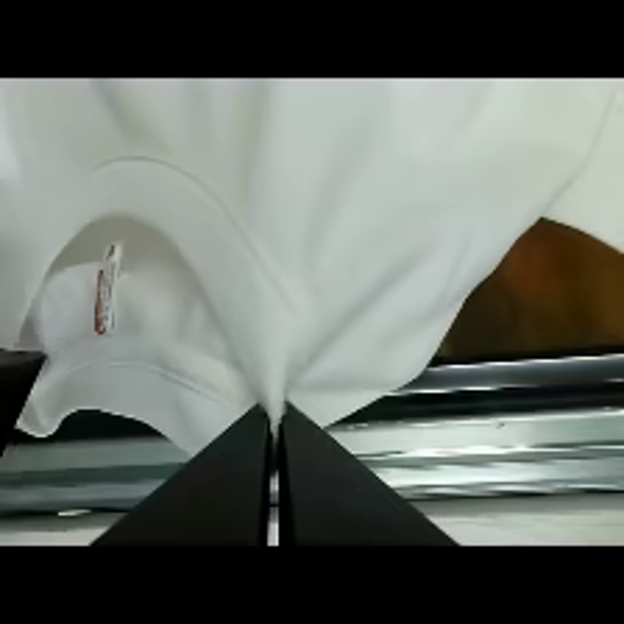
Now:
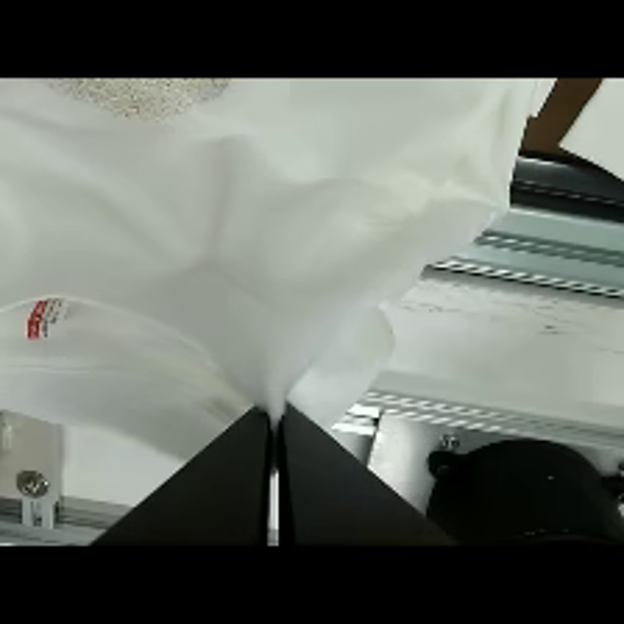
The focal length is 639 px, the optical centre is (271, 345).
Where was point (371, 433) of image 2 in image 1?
out of view
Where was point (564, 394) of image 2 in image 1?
out of view
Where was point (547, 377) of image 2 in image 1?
out of view
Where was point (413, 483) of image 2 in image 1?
out of view
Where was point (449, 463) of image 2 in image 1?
out of view
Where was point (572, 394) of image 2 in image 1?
out of view
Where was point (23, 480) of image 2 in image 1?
out of view
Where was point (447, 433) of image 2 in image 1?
out of view
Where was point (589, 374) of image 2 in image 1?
out of view
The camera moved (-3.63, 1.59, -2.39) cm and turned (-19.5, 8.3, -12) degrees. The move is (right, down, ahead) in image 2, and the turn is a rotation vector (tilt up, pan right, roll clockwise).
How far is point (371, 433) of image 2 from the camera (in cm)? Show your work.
In image 1: out of view, so can't triangulate
Depth ≈ 38.8 cm
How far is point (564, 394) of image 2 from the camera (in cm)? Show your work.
In image 1: out of view, so can't triangulate
Depth ≈ 36.9 cm
